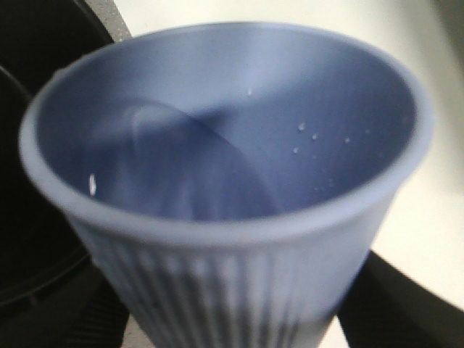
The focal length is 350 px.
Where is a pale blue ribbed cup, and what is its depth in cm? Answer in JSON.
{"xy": [225, 163], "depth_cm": 12.8}
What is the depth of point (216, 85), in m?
0.11
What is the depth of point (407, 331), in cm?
7.0
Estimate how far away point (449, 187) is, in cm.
32.5
